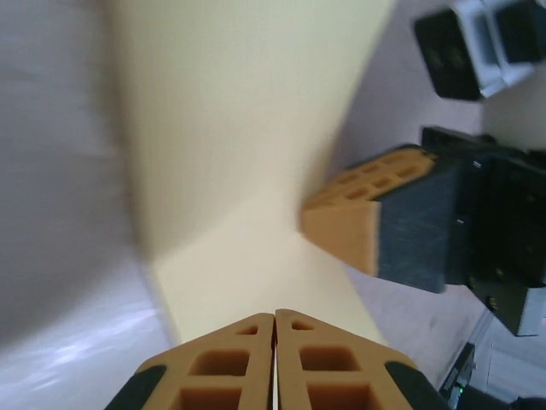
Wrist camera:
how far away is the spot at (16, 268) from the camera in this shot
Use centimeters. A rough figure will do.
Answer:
About 8 centimeters
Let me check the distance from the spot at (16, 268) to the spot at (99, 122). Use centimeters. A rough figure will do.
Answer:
About 4 centimeters
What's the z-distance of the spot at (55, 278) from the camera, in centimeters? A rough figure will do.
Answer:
About 9 centimeters
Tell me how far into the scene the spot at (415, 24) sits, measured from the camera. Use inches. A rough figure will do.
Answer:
About 6 inches
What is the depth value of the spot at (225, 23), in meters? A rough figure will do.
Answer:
About 0.12 meters
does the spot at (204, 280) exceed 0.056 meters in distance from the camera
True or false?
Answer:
True
